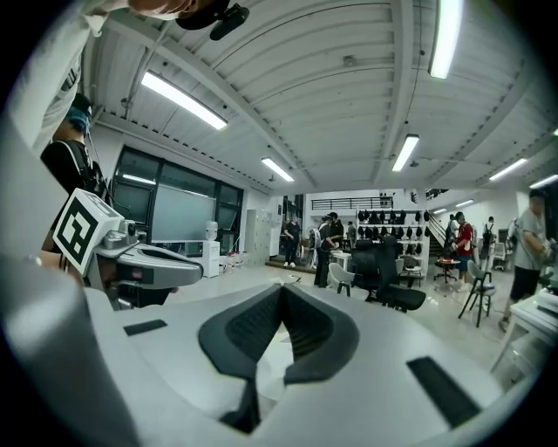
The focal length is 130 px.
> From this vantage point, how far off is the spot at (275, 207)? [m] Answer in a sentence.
The picture puts the spot at (275, 207) at a depth of 5.27m.
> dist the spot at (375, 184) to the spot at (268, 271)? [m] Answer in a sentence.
The spot at (268, 271) lies at a distance from the spot at (375, 184) of about 4.11m.
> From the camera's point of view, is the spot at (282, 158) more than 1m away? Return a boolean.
True
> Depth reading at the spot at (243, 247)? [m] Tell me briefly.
The spot at (243, 247) lies at roughly 4.06m from the camera.
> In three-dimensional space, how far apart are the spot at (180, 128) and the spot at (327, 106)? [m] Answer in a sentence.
From the spot at (180, 128) to the spot at (327, 106) it is 2.51m.
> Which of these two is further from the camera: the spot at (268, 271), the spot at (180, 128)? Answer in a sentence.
In this photo, of the spot at (268, 271) and the spot at (180, 128), the more distant one is the spot at (268, 271).
